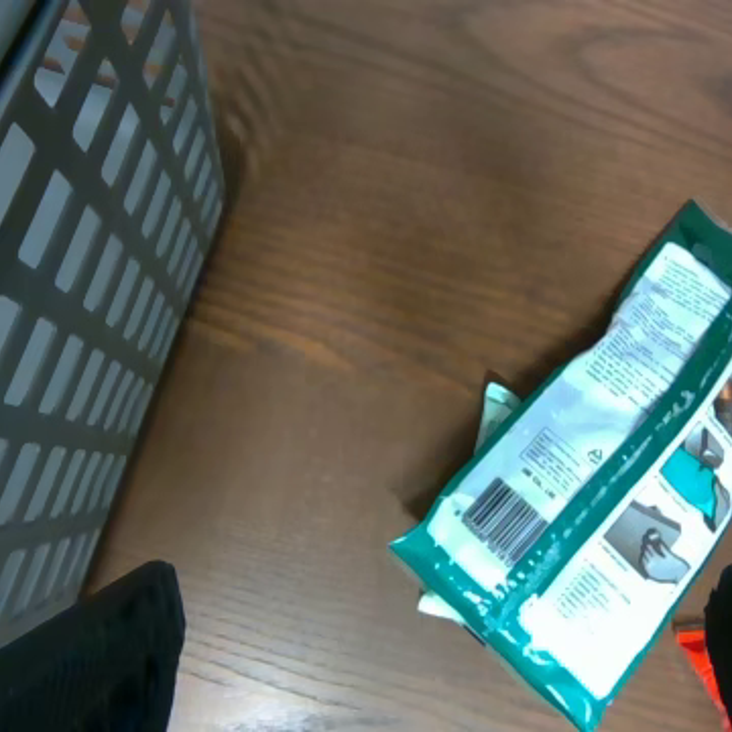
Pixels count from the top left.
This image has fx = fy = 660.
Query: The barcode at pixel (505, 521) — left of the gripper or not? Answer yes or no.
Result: no
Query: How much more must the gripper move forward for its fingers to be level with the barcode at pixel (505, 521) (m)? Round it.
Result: 0.20
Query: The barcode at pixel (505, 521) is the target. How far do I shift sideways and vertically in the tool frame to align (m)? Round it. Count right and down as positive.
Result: [0.03, 0.15]
